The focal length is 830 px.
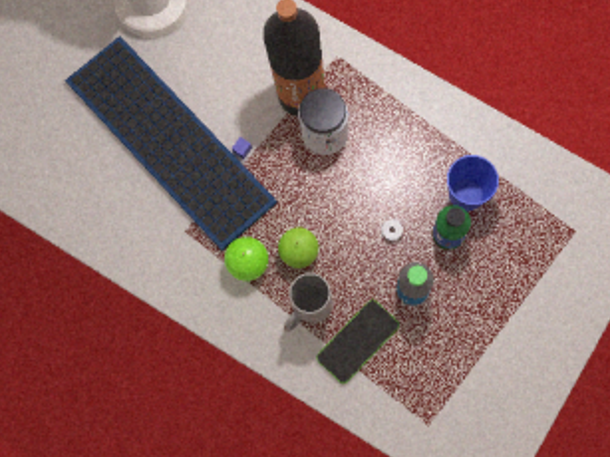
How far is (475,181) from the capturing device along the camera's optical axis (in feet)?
4.762

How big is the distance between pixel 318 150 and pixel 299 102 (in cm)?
8.9

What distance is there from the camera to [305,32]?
49.68 inches

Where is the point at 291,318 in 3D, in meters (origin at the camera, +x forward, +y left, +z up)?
(1.325, 0.021, -0.145)

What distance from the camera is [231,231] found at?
144.8cm

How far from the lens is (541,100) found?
2182 mm

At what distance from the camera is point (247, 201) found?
1.459 meters

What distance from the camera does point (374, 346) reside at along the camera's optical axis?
4.558ft

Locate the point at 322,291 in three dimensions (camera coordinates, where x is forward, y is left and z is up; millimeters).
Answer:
(1423, -32, -108)

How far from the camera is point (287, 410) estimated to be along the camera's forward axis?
2.027m

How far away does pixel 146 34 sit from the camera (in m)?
1.553

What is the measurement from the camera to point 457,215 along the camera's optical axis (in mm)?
1323

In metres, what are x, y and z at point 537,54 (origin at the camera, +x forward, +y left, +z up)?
(2.215, -0.632, 0.473)
